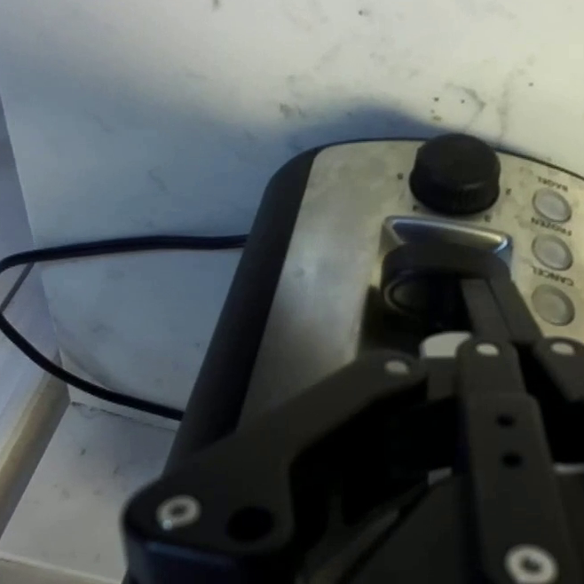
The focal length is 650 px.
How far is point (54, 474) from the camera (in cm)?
45.6
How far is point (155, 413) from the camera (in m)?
0.463
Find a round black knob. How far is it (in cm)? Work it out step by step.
Pixel: (454, 177)
Edge pixels: (410, 174), (499, 174)
Apparent size = 499 − 410 = 89 px
Actual size ≈ 2.8 cm
Depth = focal length × actual size / apparent size = 650 × 2.8 / 89 = 20.4 cm
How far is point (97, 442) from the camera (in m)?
0.475
